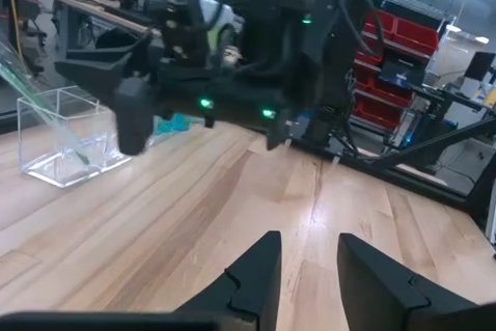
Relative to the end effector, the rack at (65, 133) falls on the left.
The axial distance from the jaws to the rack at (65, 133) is 251mm.
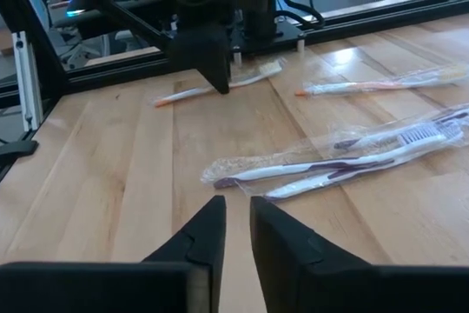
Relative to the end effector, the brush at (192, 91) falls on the left.
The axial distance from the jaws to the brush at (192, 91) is 311mm.
